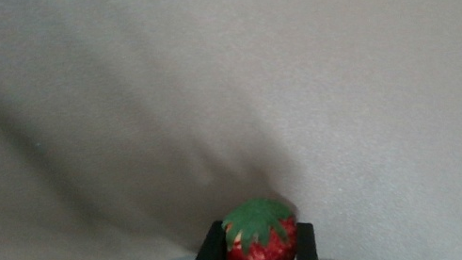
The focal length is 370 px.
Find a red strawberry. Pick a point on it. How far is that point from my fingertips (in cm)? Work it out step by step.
Where the fingertips would meet: pixel (262, 257), depth ≈ 16.4 cm
Red strawberry: pixel (260, 228), depth ≈ 13.7 cm
Forward = object depth - fingertip depth = 13.7 - 16.4 = -2.7 cm
Right of the fingertips ≈ 0.1 cm
Down from the fingertips ≈ -2.1 cm
Straight-line distance = sqrt(forward^2 + right^2 + down^2) = sqrt((-2.7)^2 + 0.1^2 + (-2.1)^2) = 3.4 cm
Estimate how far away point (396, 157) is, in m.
0.162
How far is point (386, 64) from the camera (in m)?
0.153
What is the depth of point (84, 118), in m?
0.132
